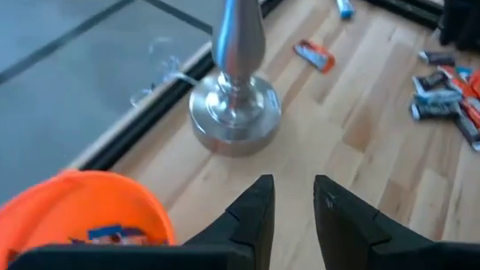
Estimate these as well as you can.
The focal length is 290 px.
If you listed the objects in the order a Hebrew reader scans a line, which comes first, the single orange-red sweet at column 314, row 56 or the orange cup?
The single orange-red sweet.

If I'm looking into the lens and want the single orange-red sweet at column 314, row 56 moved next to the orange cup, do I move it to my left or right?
Right.

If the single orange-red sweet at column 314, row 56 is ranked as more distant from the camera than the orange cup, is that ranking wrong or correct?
Correct.

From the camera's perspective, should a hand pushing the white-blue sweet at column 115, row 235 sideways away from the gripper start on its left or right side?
Right.

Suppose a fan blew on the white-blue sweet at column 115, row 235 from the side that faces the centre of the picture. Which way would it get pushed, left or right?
Left.

